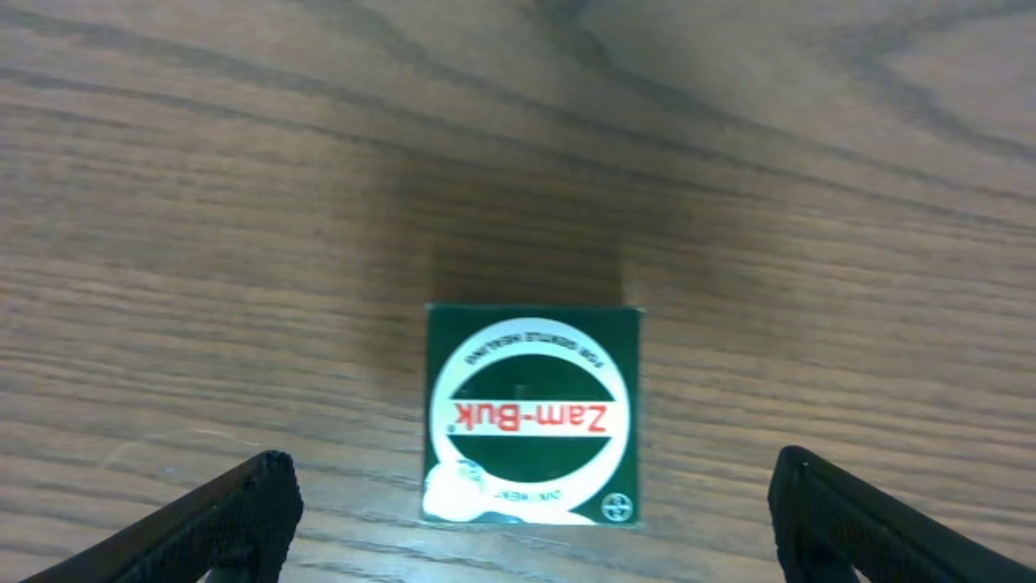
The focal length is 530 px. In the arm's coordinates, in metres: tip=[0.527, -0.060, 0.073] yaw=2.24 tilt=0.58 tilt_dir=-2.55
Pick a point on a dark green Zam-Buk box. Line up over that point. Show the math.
Dark green Zam-Buk box: at (530, 438)
Spot straight below the gripper: (509, 436)
Offset right in the image ≈ 0.006 m
Offset up in the image ≈ -0.001 m
Image right, in the arm's axes = (cos(yaw), sin(yaw)) = (cos(2.24), sin(2.24)) = (-0.620, 0.784)
Image up, in the arm's axes = (-sin(yaw), cos(yaw)) = (-0.784, -0.620)
Move = offset right × image right + offset up × image up = 0.006 × (-0.620, 0.784) + (-0.001) × (-0.784, -0.620) = (-0.003, 0.005) m
New position = tip + move = (0.527, -0.060) + (-0.003, 0.005) = (0.524, -0.055) m
Length of the move = √((-0.003)² + 0.005²) = 0.006 m
Already lined up (within 0.02 m)? 0.006 < 0.02, so yes
